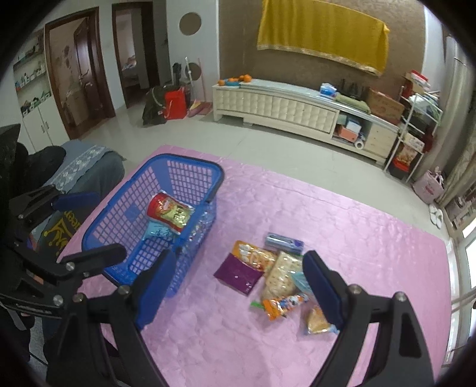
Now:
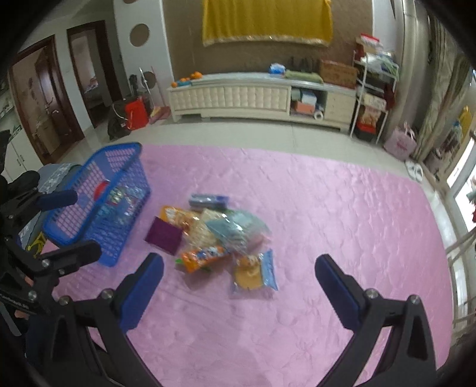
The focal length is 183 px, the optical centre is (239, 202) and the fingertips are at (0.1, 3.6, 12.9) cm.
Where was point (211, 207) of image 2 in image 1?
[287, 251]
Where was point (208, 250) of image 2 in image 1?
[290, 300]
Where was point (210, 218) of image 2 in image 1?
[288, 264]
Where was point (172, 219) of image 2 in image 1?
[246, 257]
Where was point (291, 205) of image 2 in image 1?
[351, 256]
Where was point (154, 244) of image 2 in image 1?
[224, 281]
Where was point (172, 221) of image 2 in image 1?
[246, 259]
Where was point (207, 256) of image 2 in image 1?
[289, 305]
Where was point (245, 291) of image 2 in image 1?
[312, 334]
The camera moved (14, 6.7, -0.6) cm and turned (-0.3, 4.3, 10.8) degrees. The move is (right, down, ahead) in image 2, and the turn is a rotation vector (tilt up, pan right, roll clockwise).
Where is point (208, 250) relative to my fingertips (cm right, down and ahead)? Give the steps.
Match in image 1: (290, 300)
Lens distortion: too large to triangulate
Estimated depth: about 27.4 cm
Right of the camera: about -4.7 cm
Down from the camera: about 7.5 cm
From the fingertips = (right, down, depth) - fingertips = (-4.7, 7.5, 27.4) - (0.1, 3.6, 12.9) = (-4.8, 3.9, 14.5) cm
Between the fingers? no
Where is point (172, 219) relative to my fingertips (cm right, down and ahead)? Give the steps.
Match in image 1: (246, 257)
Lens distortion: too large to triangulate
Estimated depth: about 34.3 cm
Right of the camera: about -13.3 cm
Down from the camera: about 3.3 cm
From the fingertips = (right, down, depth) - fingertips = (-13.3, 3.3, 34.3) - (0.1, 3.6, 12.9) = (-13.4, -0.3, 21.4) cm
Between the fingers? no
